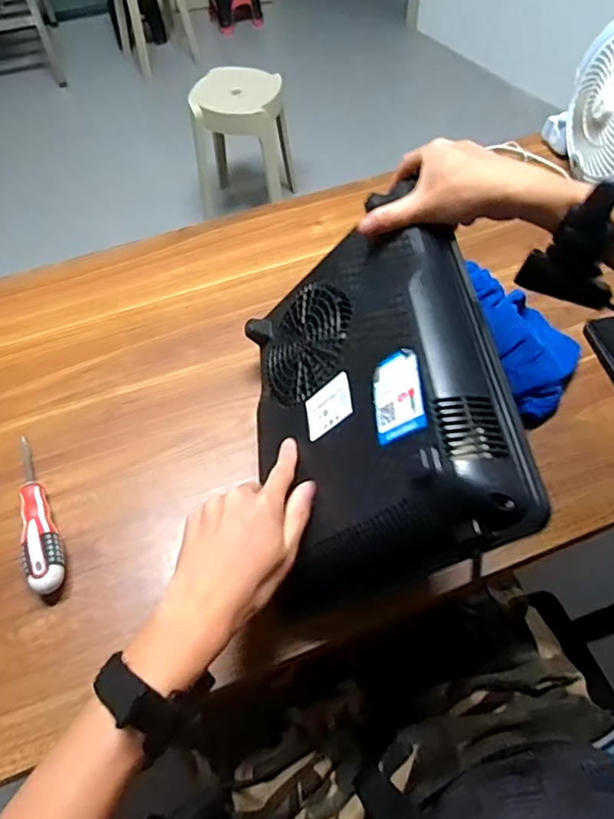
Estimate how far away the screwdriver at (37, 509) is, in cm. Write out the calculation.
Opposite edges: (24, 437), (45, 600)
True size parallel to the image plane ≈ 16.9 cm
Size in pixels = √((45 - 24)² + (600 - 437)²) = 164 px
Focal length ≈ 560 px
Depth = focal length · true size / size in pixels = 560 · 16.9 / 164 = 57.7 cm
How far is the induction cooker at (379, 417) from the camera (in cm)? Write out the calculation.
Opposite edges: (347, 236), (458, 563)
True size parallel to the image plane ≈ 30.1 cm
Size in pixels = √((458 - 347)² + (563 - 236)²) = 345 px
Depth = focal length · true size / size in pixels = 560 · 30.1 / 345 = 48.9 cm
